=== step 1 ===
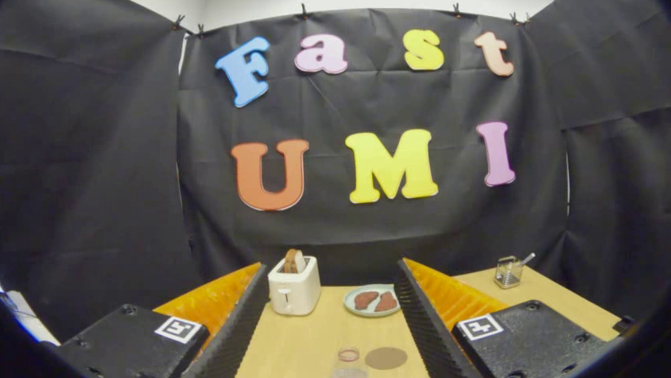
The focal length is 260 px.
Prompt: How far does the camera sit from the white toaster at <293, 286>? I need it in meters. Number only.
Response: 0.673

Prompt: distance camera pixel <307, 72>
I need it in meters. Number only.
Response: 0.973

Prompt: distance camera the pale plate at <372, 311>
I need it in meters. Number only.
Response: 0.666

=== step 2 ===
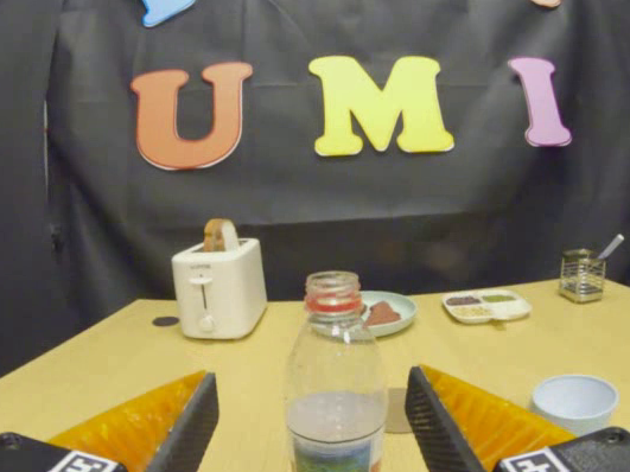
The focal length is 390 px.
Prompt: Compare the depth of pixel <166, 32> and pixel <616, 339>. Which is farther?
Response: pixel <166, 32>

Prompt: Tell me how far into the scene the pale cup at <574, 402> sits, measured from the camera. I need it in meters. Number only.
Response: 0.219

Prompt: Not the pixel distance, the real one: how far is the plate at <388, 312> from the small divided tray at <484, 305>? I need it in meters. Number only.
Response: 0.188

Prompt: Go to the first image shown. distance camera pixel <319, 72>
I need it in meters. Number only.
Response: 0.971

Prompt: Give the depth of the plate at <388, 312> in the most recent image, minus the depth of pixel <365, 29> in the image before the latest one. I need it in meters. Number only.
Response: -0.307

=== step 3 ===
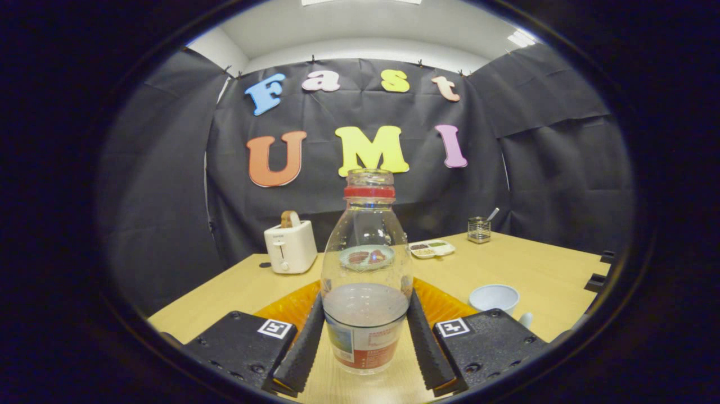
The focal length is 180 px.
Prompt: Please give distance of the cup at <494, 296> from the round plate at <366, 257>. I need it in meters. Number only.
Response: 0.222

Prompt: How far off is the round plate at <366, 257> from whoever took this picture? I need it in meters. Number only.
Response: 0.094

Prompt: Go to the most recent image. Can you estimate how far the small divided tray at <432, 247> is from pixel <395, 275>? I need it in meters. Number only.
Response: 0.589

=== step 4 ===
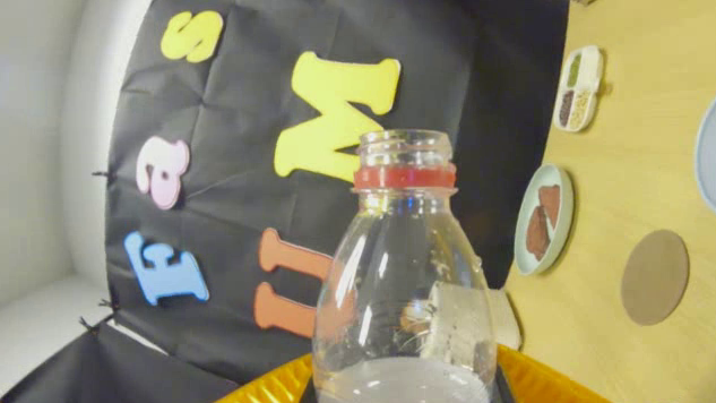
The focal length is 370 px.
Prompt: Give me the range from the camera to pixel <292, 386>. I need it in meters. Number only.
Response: 0.107

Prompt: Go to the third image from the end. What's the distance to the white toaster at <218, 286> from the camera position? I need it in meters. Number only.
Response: 0.582

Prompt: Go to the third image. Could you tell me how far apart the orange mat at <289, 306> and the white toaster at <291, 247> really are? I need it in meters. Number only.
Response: 0.430

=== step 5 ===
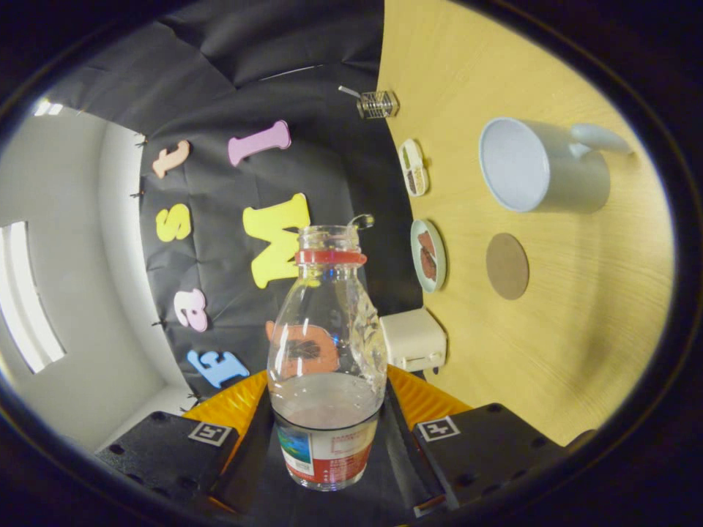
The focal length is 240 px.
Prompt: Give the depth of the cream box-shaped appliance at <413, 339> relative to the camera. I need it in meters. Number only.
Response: 0.511

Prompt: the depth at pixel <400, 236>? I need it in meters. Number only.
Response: 0.772

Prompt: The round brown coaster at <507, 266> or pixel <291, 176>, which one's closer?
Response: round brown coaster at <507, 266>

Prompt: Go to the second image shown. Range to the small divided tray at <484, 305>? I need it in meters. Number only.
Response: 0.661

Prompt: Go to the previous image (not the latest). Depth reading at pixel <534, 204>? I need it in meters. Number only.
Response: 0.568

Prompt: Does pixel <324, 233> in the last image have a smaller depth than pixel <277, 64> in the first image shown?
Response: Yes

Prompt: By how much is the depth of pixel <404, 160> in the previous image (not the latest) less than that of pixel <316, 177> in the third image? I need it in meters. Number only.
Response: 0.690

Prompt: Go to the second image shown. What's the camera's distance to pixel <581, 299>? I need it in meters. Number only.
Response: 0.635

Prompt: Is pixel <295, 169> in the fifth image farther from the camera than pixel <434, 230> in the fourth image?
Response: Yes

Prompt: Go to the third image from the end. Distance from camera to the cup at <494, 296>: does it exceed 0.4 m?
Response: No

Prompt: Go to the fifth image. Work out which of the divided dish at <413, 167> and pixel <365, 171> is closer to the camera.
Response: divided dish at <413, 167>

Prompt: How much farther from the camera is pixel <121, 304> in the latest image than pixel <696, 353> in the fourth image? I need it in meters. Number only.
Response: 0.944

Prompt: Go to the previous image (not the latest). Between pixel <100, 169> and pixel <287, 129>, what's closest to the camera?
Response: pixel <287, 129>

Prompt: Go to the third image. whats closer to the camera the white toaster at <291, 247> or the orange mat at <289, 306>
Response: orange mat

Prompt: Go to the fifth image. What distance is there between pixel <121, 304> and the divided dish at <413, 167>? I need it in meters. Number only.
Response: 1.961

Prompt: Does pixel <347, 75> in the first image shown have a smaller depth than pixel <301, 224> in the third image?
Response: No

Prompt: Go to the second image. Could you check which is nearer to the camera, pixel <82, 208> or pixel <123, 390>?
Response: pixel <123, 390>

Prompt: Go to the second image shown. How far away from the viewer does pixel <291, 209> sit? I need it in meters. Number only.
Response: 0.867

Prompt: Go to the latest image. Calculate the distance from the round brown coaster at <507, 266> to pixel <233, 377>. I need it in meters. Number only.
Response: 1.235

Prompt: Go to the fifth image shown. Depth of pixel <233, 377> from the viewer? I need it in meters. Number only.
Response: 0.964

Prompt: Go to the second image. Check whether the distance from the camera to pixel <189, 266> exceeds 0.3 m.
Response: Yes

